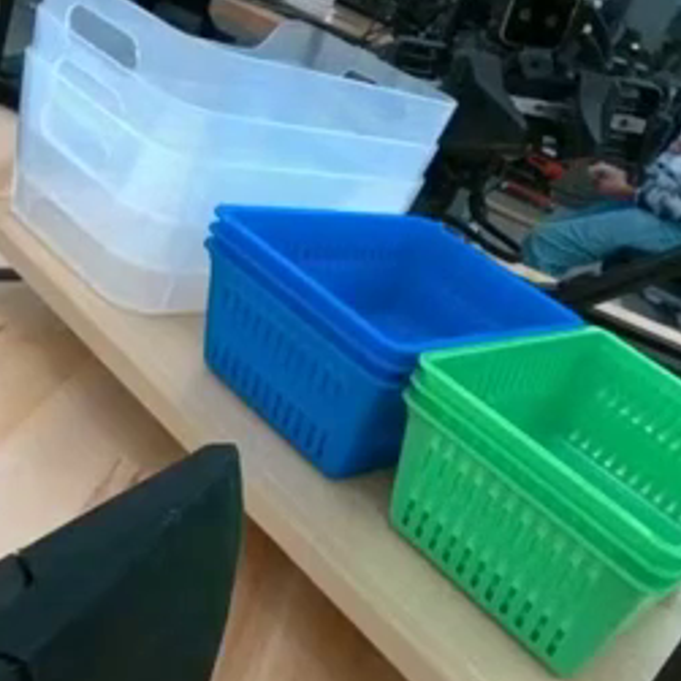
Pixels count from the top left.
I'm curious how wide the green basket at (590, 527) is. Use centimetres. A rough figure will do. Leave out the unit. 11
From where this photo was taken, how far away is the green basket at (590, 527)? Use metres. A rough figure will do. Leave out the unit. 0.27
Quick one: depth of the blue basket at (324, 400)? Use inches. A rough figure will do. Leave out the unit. 14
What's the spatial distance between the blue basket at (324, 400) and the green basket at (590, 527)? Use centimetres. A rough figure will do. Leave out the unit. 12
